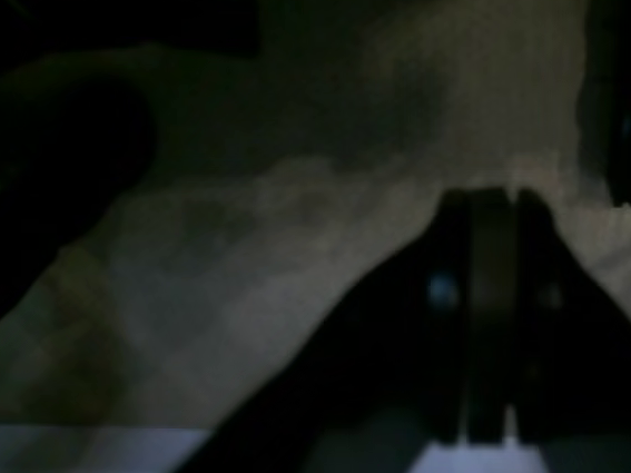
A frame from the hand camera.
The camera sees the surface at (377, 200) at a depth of 53 centimetres.
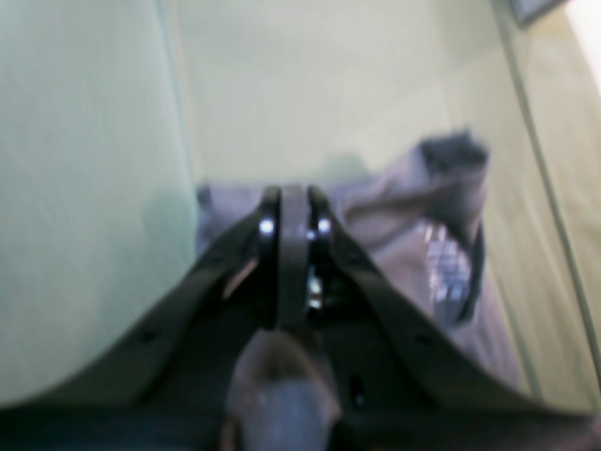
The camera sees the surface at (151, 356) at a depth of 6 centimetres.
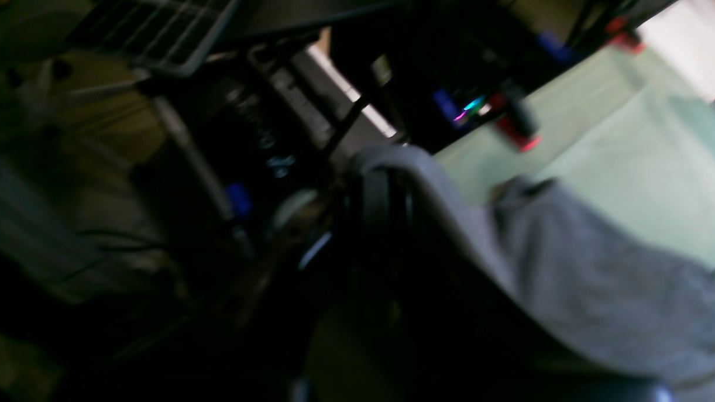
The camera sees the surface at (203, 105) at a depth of 103 centimetres.
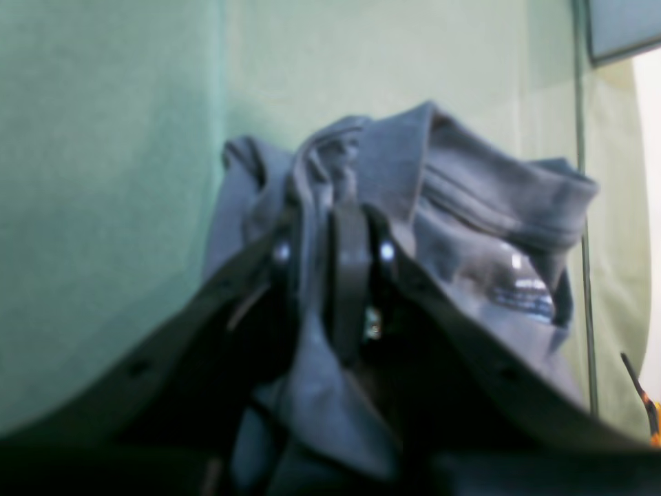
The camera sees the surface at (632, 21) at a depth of 39 centimetres.
